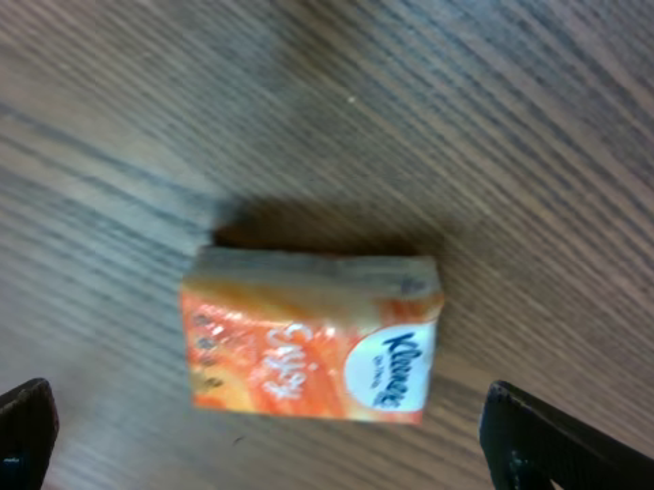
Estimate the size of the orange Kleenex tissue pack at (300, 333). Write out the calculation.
Physical size ≈ 6.9 cm
Edge pixels: (185, 328), (435, 341)
Size in the image = √((435 - 185)² + (341 - 328)²) = 250 px
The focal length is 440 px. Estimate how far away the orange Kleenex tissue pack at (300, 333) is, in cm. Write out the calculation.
Depth = focal length × physical size / size in the image = 440 × 6.9 / 250 = 12.1 cm
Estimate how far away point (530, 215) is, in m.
0.13
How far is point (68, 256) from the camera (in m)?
0.16
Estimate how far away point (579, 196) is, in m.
0.13
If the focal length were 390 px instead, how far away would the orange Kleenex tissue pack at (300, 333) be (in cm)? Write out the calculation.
Depth = focal length × physical size / size in the image = 390 × 6.9 / 250 = 10.8 cm
